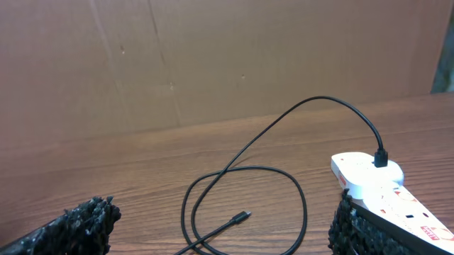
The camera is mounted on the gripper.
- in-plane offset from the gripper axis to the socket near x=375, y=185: 180 mm right; 108 mm down
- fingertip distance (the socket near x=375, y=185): 258 mm
